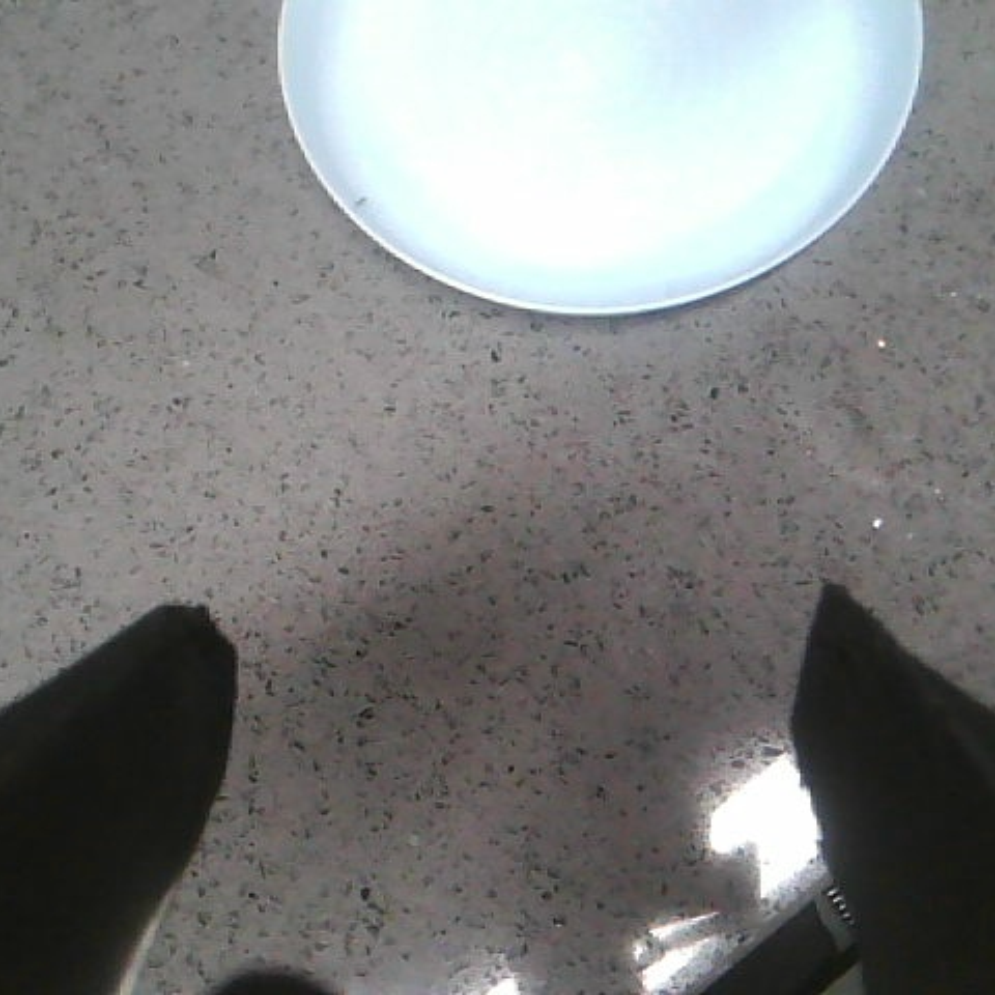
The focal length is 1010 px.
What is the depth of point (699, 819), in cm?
24.8
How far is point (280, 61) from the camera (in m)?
0.294
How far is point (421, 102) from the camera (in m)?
0.311
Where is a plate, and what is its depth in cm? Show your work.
Location: (571, 156)
Edge pixels: (307, 157), (886, 157)
Apparent size = 886 - 307 = 579 px
Real size ≈ 16.0 cm
Distance from the camera = focal length × real size / apparent size = 1010 × 16.0 / 579 = 27.9 cm
